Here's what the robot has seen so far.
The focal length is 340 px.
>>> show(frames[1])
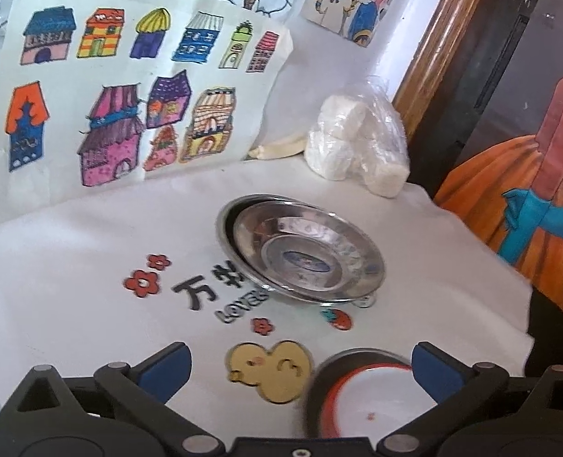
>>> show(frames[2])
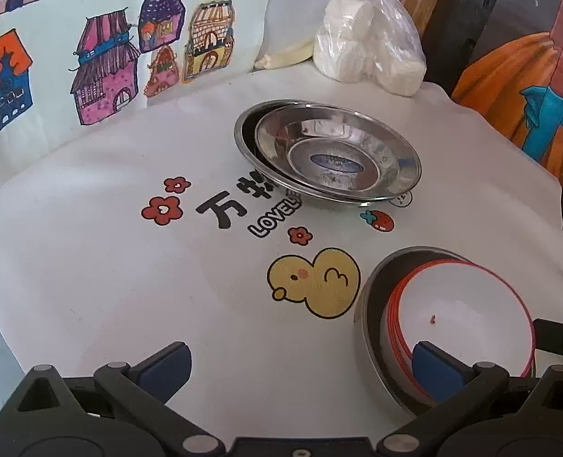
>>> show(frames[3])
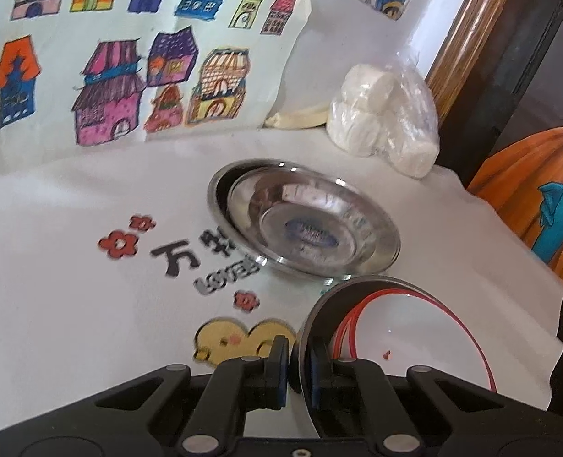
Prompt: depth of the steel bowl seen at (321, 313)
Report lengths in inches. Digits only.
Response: 5.8

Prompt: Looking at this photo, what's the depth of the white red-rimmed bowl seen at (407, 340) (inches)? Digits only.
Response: 6.6

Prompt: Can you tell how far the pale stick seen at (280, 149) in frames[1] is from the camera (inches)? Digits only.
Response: 21.7

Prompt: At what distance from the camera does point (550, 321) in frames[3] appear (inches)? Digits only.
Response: 14.1

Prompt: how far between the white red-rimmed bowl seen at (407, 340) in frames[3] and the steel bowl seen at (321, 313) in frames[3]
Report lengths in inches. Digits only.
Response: 2.4

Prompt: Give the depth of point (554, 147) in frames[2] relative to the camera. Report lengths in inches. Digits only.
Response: 27.0

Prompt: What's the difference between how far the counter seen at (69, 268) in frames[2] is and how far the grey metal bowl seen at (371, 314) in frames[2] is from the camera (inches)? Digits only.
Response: 1.4

